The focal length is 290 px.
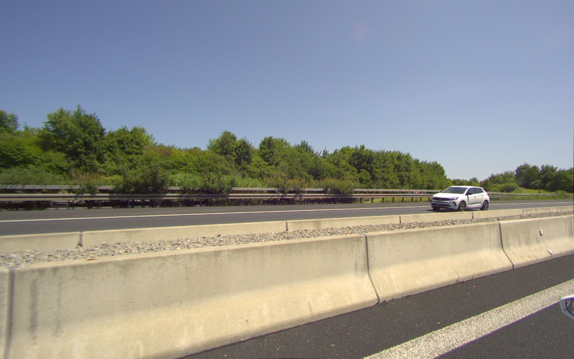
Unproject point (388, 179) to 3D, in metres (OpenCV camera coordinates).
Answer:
(24.83, -0.53, 73.42)

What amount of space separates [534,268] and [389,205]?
1407 cm

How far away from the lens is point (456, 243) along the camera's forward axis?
16.3ft

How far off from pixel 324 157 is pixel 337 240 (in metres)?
62.4

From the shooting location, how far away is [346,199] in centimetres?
2441

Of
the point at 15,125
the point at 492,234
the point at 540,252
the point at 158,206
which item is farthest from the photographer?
the point at 15,125

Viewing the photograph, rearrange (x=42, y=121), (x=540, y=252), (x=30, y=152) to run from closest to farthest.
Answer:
(x=540, y=252), (x=30, y=152), (x=42, y=121)

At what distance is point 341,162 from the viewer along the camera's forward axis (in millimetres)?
65728

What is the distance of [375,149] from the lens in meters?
75.2

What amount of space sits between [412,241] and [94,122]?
142 ft

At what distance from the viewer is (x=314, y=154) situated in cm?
5739

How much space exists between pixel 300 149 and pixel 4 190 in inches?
1940

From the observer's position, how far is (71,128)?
35287 mm

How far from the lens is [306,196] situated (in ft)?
79.6

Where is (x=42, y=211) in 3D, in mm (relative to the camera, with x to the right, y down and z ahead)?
(-10404, 1211, 12384)

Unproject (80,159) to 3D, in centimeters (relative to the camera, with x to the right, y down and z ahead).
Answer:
(-2500, -259, 3533)

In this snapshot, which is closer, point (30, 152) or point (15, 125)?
point (30, 152)

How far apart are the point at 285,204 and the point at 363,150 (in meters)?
54.1

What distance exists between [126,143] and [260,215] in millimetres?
34251

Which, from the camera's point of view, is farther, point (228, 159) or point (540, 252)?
point (228, 159)

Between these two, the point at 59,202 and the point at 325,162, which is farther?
the point at 325,162

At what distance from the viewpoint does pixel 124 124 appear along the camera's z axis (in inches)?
1598

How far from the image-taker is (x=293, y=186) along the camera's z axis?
2156 centimetres
